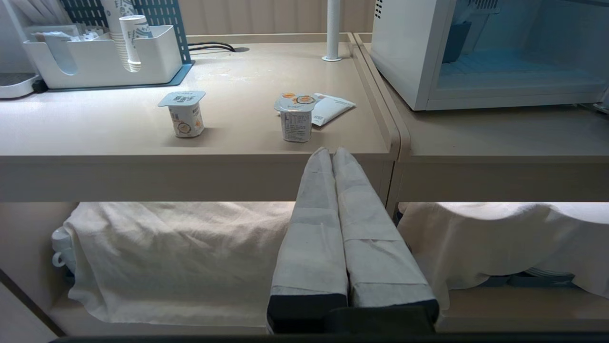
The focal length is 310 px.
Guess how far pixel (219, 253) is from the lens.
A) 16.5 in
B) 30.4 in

B

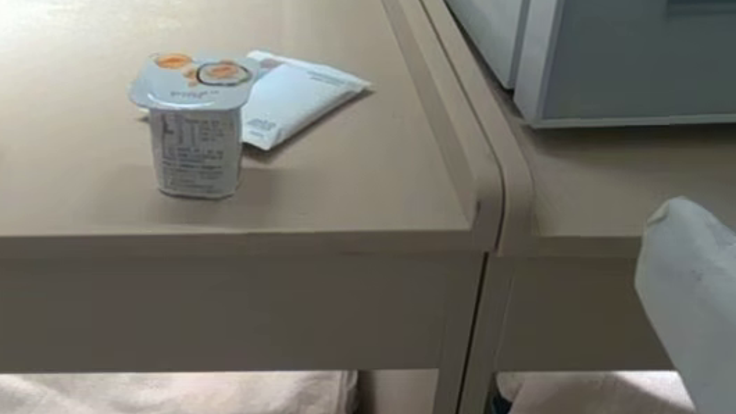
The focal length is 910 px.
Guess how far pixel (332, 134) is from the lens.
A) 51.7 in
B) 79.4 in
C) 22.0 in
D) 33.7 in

C

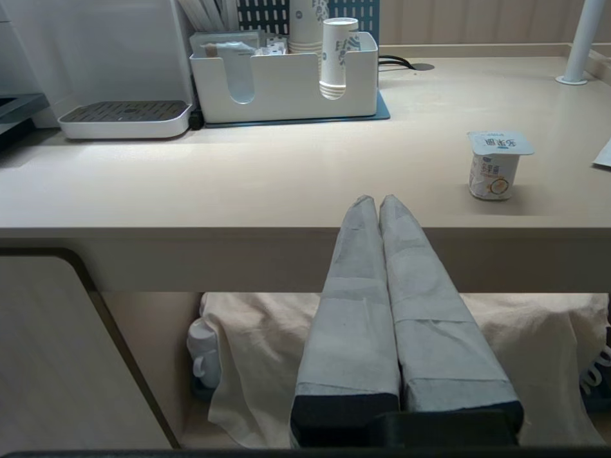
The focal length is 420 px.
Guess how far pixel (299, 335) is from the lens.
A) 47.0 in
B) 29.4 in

B

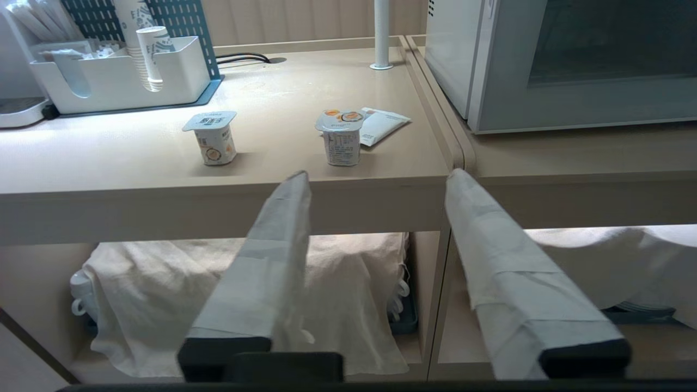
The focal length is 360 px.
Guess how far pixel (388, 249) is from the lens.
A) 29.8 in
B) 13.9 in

A

